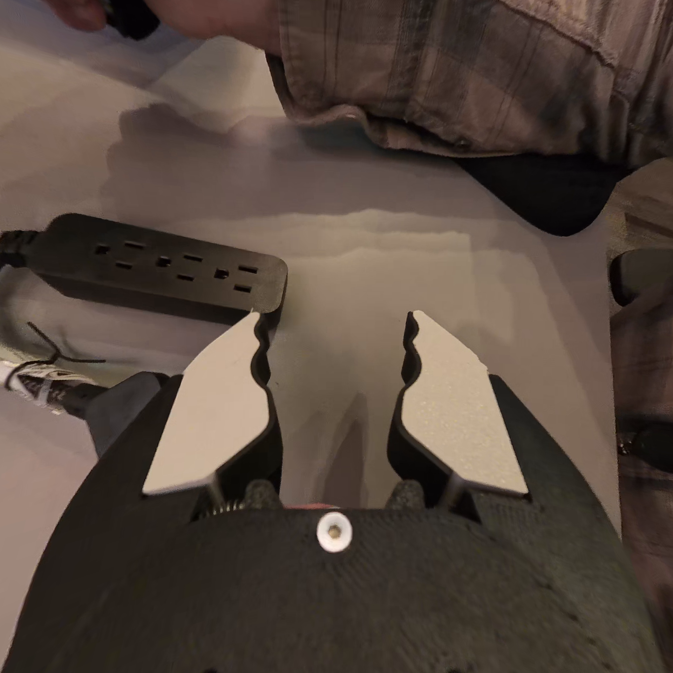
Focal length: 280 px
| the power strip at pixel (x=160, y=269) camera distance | 14.3 cm |
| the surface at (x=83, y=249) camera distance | 13.8 cm |
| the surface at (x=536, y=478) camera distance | 6.1 cm |
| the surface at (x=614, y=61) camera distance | 17.1 cm |
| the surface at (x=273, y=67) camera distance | 18.0 cm |
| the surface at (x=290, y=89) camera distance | 16.7 cm |
